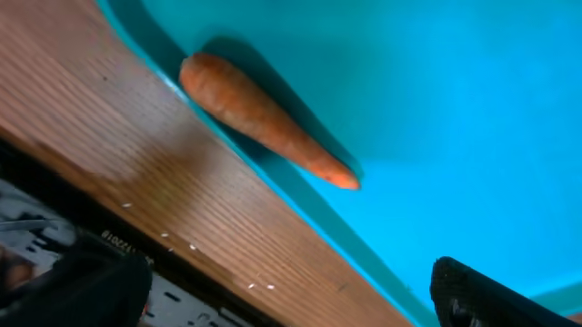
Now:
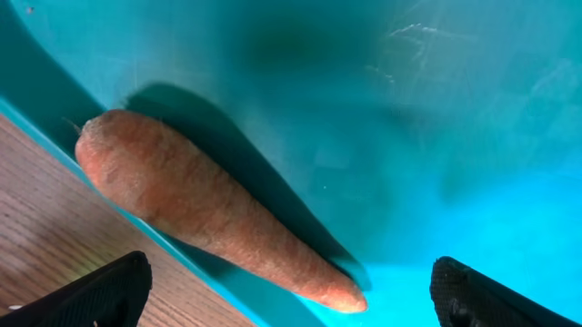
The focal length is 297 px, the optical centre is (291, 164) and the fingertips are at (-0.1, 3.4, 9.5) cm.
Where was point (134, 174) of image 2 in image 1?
[213, 84]
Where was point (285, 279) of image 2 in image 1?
[300, 156]
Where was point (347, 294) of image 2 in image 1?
[344, 173]
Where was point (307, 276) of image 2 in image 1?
[316, 156]
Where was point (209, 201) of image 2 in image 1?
[253, 101]
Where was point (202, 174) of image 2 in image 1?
[248, 86]
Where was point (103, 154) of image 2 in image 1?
[196, 74]
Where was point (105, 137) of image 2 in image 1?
[197, 65]
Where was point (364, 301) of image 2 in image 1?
[357, 182]
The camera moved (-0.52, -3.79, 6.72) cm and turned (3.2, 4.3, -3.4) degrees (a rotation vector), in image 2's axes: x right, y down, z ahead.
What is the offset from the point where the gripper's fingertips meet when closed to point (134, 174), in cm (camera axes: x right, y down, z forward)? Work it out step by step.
In image 1: (213, 84)
Lens distortion: small
With the camera's turn undone = (213, 84) rotated by (-3.2, -4.3, 3.4) degrees = (194, 95)
Shift in y = 95 - 174 = -79 px
Pixels from centre = 95 - 164 = -69 px
Depth = (focal length * move down - pixels from centre * move ahead) / shift = (297 * (-3.79) - (-69) * 6.72) / (-79) = (-1125.63 - (-463.68)) / (-79) = -661.95 / (-79) = 8.4 cm
Right of the camera = (x - centre x) * depth / focal length = (134 - 291) * 8.4 / 297 = -4.4 cm
Down from the camera = (y - centre y) * depth / focal length = (174 - 164) * 8.4 / 297 = 0.3 cm
Offset = (right, down, depth) - fingertips = (-4.4, 0.3, 8.4) - (-0.1, 3.4, 9.5) = (-4.3, -3.1, -1.1) cm
Is that point where the fingertips would close? no
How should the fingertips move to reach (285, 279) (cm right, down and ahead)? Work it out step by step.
In image 1: (300, 156)
Lens distortion: small
With the camera's turn undone = (300, 156) rotated by (-3.2, -4.3, 3.4) degrees = (278, 172)
Shift in y = 172 - 279 = -107 px
Pixels from centre = 172 - 164 = 8 px
Depth = (focal length * move down - pixels from centre * move ahead) / shift = (297 * (-3.79) - 8 * 6.72) / (-107) = (-1125.63 - 53.76) / (-107) = -1179.39 / (-107) = 11.0 cm
Right of the camera = (x - centre x) * depth / focal length = (285 - 291) * 11.0 / 297 = -0.2 cm
Down from the camera = (y - centre y) * depth / focal length = (279 - 164) * 11.0 / 297 = 4.3 cm
Offset = (right, down, depth) - fingertips = (-0.2, 4.3, 11.0) - (-0.1, 3.4, 9.5) = (-0.1, 0.9, 1.5) cm
Is that point where the fingertips would close? maybe
